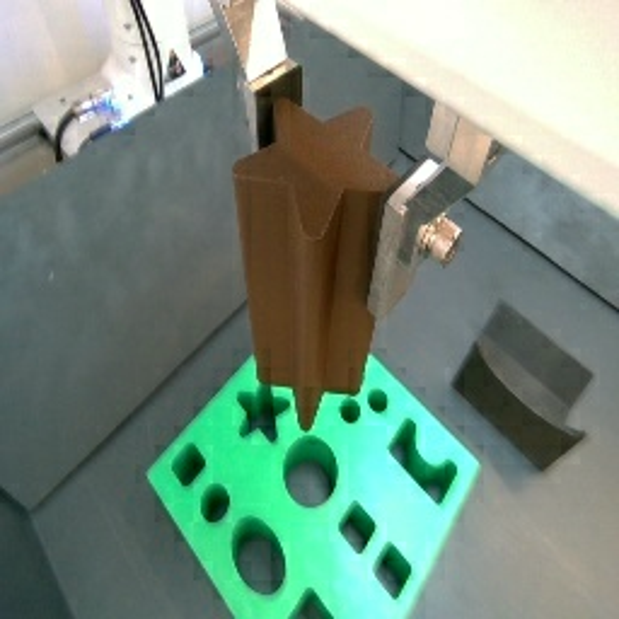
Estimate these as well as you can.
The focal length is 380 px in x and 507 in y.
Q1. Next: depth of point x=405, y=160 minus depth of point x=102, y=552. (Unit: cm)
A1. It's 30.6 cm farther away.

Q2. Length of the straight line joining point x=390, y=182 and the green block located at x=267, y=496, in cm?
A2. Approximately 28.7 cm.

Q3. Depth order question: does the green block located at x=267, y=496 come after point x=390, y=182 going away from the camera? Return a boolean.
A3. true

Q4. Work out how far point x=141, y=591 is from the camera's viewpoint. (Unit: cm)
A4. Maybe 35.7 cm.

Q5. What's the depth to point x=88, y=388, in cm?
A5. I'd estimate 40.1 cm.

Q6. Point x=71, y=465 is how far from the camera, in cm?
A6. The camera is 40.0 cm from point x=71, y=465.

Q7. Let me know the depth of point x=581, y=470. (Unit: cm)
A7. It's about 42.4 cm away.

